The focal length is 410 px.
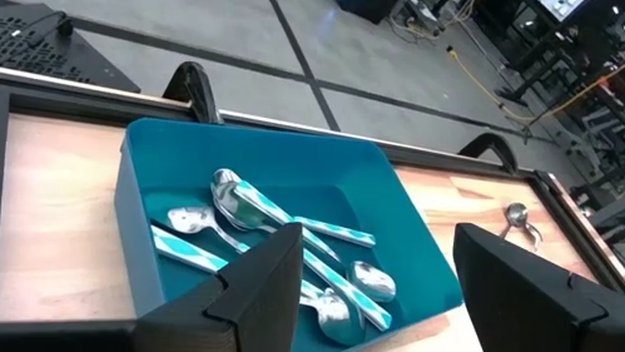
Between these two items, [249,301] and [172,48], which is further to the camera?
[172,48]

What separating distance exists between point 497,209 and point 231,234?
19.55 inches

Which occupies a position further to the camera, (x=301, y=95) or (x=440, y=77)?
(x=440, y=77)

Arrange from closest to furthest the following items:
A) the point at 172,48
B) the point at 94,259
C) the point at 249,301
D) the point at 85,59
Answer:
the point at 249,301, the point at 94,259, the point at 85,59, the point at 172,48

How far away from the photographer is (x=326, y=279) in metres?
0.355

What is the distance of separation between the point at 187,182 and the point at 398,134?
2.333 metres

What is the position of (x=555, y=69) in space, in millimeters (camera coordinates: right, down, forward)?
(2871, -1257, 4549)

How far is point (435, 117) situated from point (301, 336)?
297.7 cm

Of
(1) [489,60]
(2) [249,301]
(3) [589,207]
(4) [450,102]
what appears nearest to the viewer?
(2) [249,301]

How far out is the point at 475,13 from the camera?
5185mm

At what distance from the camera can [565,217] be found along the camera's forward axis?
30.80 inches

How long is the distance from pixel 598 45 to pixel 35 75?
5.042 metres

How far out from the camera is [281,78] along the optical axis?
7.277 feet

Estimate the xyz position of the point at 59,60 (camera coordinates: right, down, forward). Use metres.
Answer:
(-0.434, -0.199, 0.725)

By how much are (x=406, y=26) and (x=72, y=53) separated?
3.905 m

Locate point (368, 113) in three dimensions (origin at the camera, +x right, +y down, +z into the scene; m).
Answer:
(0.357, -0.392, 2.526)

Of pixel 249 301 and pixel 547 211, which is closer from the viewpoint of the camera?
pixel 249 301

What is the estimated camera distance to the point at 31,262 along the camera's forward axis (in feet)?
0.848

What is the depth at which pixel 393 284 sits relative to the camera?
0.381 m

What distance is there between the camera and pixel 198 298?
0.217ft

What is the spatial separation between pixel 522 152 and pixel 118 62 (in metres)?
3.532

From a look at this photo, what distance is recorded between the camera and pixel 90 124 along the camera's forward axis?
338 millimetres

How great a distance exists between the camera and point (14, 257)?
0.255m
